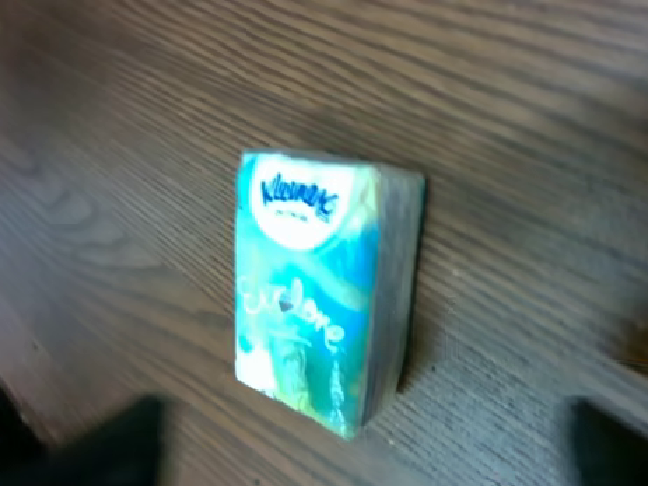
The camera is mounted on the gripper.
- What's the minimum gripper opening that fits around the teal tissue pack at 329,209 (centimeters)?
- Somewhere near 5.4 cm.
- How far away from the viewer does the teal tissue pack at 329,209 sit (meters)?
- Roughly 0.116 m from the viewpoint.
